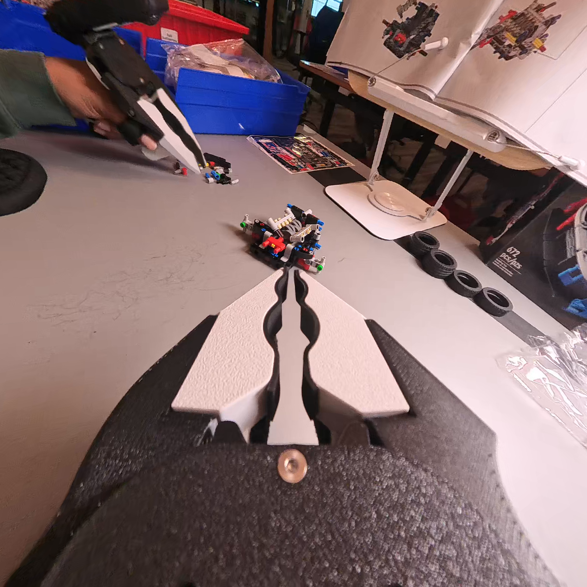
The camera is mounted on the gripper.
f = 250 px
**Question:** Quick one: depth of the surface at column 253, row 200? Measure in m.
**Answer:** Approximately 0.386 m.

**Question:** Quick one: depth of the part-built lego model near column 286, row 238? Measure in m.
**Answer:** Approximately 0.296 m.

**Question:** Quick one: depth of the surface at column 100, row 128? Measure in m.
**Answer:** Approximately 0.323 m.

